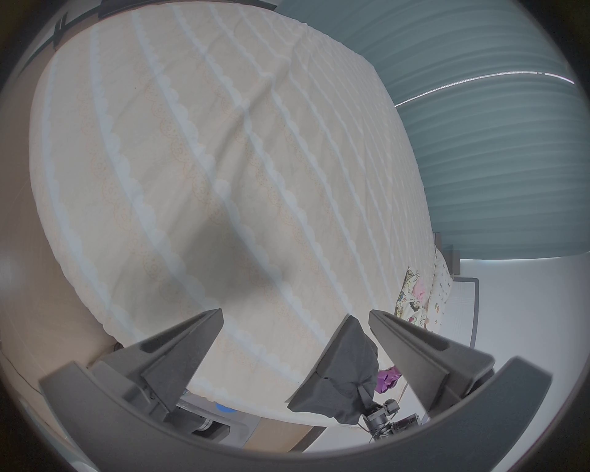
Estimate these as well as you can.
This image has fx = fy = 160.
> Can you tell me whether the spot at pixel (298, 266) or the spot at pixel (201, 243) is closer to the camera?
The spot at pixel (201, 243)
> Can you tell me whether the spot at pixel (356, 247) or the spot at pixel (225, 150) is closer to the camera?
The spot at pixel (225, 150)
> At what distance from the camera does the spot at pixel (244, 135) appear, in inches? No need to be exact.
6 inches
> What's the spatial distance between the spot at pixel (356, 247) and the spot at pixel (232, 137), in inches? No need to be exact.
11 inches
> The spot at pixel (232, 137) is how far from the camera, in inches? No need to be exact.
6 inches
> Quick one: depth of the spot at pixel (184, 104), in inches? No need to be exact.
5 inches
